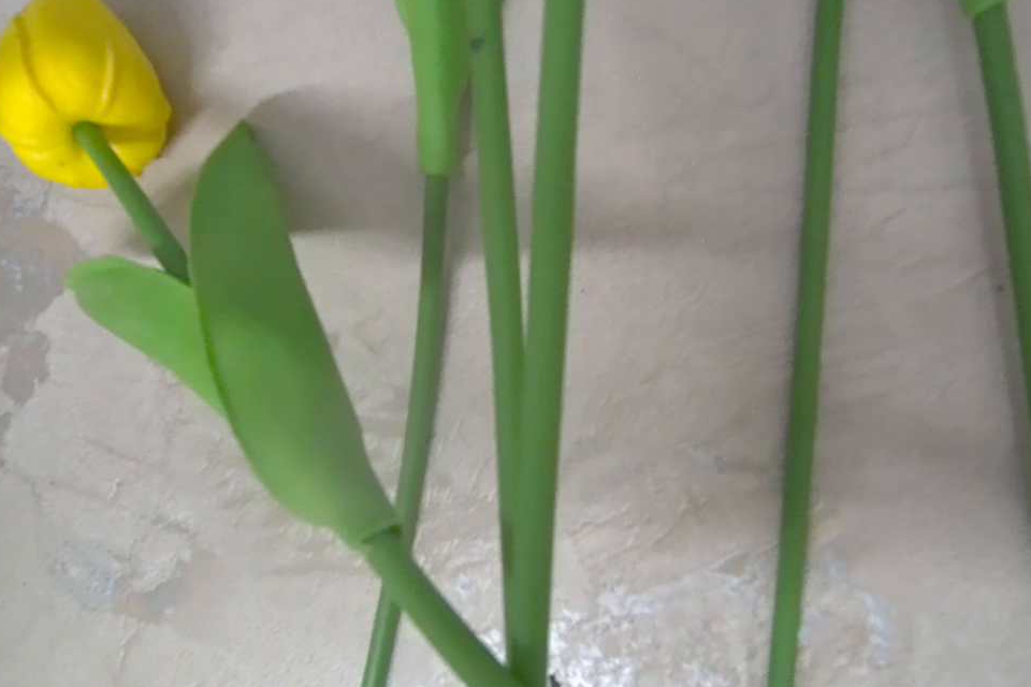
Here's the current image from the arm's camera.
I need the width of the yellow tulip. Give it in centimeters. 3.5 centimetres
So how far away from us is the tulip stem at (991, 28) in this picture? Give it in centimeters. 12.8 centimetres
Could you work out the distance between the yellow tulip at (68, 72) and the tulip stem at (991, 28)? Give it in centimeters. 18.3 centimetres
